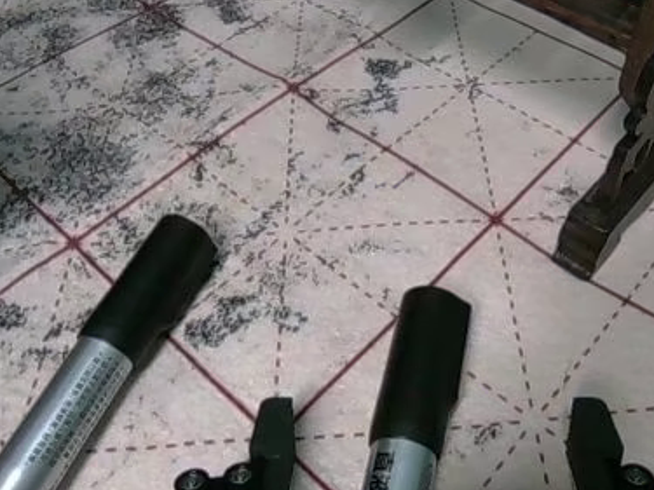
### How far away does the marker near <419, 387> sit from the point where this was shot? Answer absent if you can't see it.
About 0.176m.

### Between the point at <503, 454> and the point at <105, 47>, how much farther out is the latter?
My estimate is 0.124m.

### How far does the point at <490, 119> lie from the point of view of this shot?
About 0.257m from the camera.

